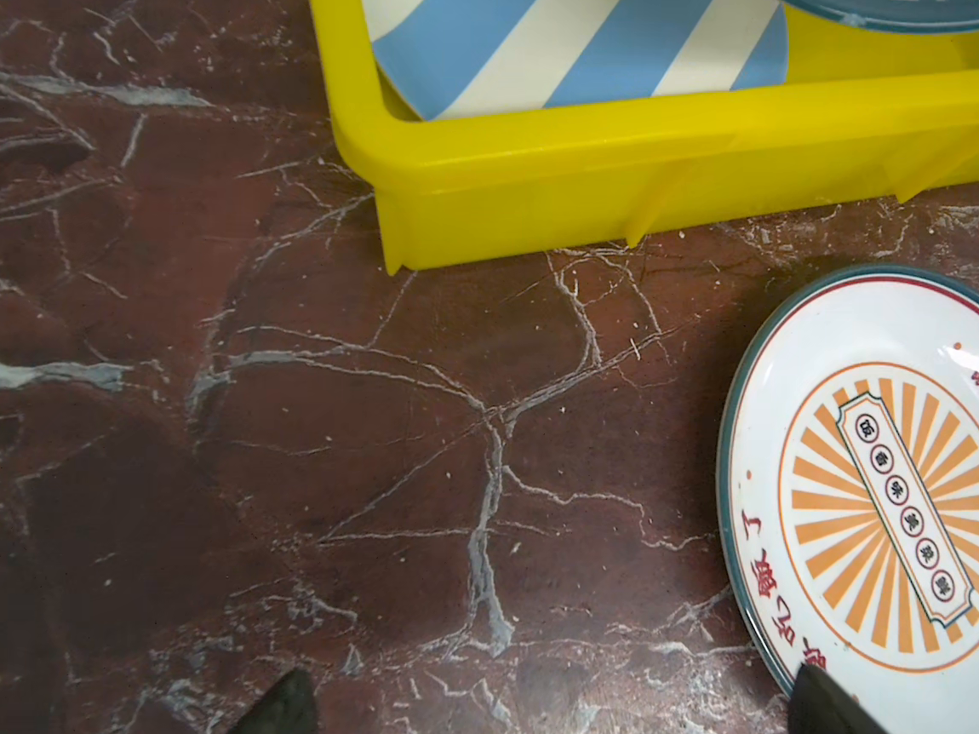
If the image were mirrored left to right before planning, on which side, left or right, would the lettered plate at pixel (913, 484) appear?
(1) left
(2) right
1
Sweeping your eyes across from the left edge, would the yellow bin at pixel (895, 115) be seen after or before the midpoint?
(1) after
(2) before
1
